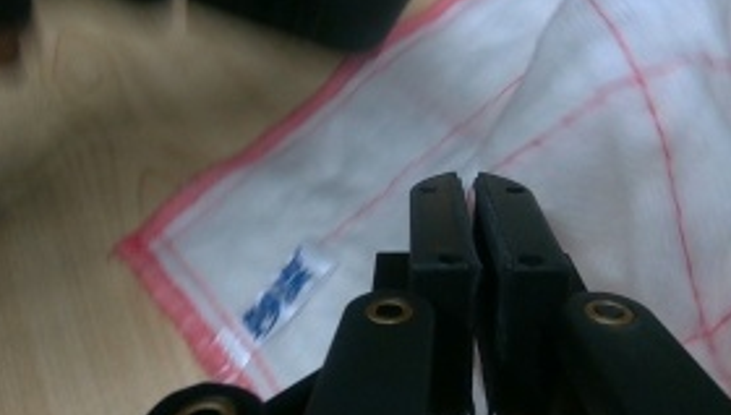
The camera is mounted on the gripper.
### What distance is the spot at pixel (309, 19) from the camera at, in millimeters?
108

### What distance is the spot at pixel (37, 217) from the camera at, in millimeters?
192

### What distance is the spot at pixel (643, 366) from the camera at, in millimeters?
59

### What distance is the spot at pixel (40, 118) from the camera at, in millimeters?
220

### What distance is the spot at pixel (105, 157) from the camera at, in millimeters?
200

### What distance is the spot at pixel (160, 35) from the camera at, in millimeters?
231

